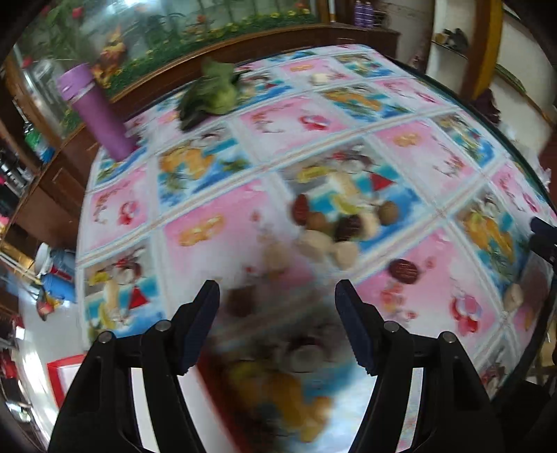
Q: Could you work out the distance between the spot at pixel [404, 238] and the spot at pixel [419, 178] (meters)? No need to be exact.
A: 0.09 m
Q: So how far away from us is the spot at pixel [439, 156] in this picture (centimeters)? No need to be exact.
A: 22 cm
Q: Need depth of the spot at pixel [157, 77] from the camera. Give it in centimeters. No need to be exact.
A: 74 cm
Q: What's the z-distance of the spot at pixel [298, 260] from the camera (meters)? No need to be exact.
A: 0.18 m
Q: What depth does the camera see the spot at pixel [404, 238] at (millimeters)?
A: 176 mm
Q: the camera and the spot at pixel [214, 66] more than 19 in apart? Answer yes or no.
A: no
